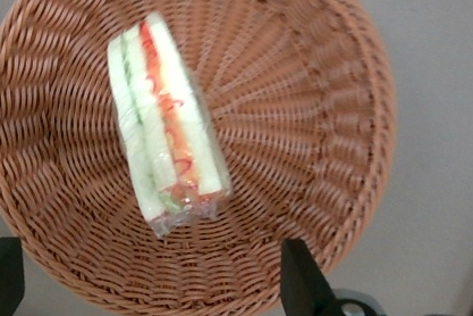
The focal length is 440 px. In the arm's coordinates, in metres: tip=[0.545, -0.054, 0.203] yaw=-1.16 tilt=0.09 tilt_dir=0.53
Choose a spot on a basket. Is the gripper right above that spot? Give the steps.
Basket: pixel (49, 166)
Where the gripper would land: (166, 192)
Offset right in the image ≈ -0.099 m
Offset up in the image ≈ -0.010 m (measured parallel to the ground, though from here the point appears above the landing spot)
Image right, in the arm's axes = (cos(yaw), sin(yaw)) = (cos(-1.16), sin(-1.16)) = (0.399, -0.917)
Image up, in the arm's axes = (-sin(yaw), cos(yaw)) = (0.917, 0.399)
Move = offset right × image right + offset up × image up = -0.099 × (0.399, -0.917) + (-0.010) × (0.917, 0.399) = (-0.049, 0.087) m
Target = tip + move = (0.545, -0.054) + (-0.049, 0.087) = (0.496, 0.033) m
Distance to move = √((-0.049)² + 0.087²) = 0.100 m
Lined up (within 0.02 m)? 0.100 ≥ 0.02, so no
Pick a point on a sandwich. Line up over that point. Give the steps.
Sandwich: pixel (165, 125)
Where the gripper would land: (166, 192)
Offset right in the image ≈ -0.001 m
Offset up in the image ≈ 0.033 m
Image right, in the arm's axes = (cos(yaw), sin(yaw)) = (cos(-1.16), sin(-1.16)) = (0.399, -0.917)
Image up, in the arm's axes = (-sin(yaw), cos(yaw)) = (0.917, 0.399)
Move = offset right × image right + offset up × image up = -0.001 × (0.399, -0.917) + 0.033 × (0.917, 0.399) = (0.030, 0.014) m
Target = tip + move = (0.545, -0.054) + (0.030, 0.014) = (0.575, -0.040) m
Distance to move = √(0.030² + 0.014²) = 0.033 m
Already lined up (within 0.02 m)? 0.033 ≥ 0.02, so no
